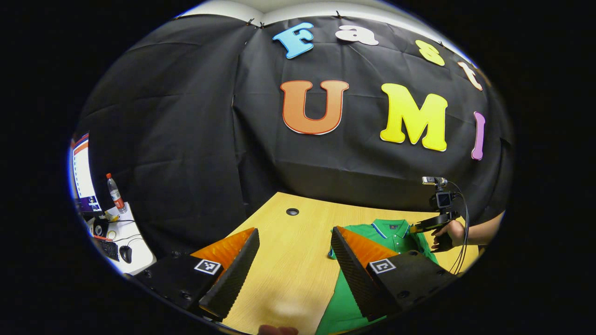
Judging by eye, the shirt @ [396, 232] is 16.6 in from the camera.
Of point [316, 236] and point [252, 141], the camera is farther from point [252, 141].
The depth of point [260, 182] minus the depth of point [367, 95] comes out to 10.8 in.
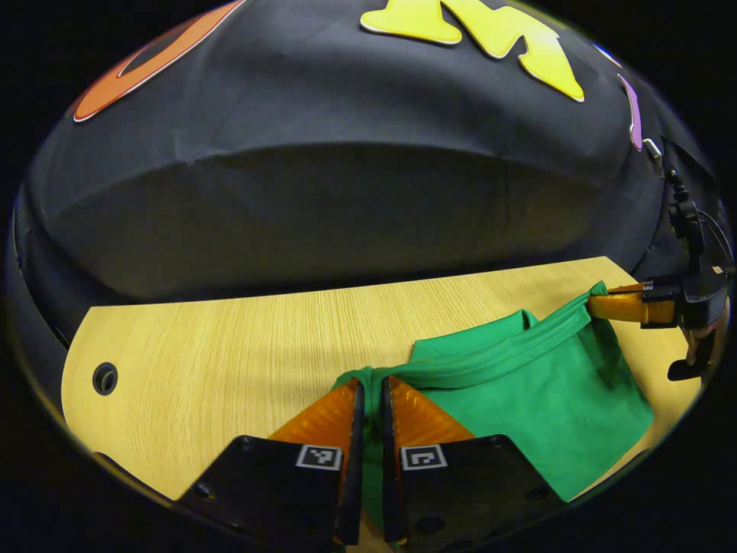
Judging by eye, point [512, 269] is 12.9 in from the camera.
Of point [309, 309] and the green cotton shirt @ [548, 384], the camera is farther from point [309, 309].
The depth of point [333, 287] minus the depth of point [323, 346] comes out to 3.1 in.
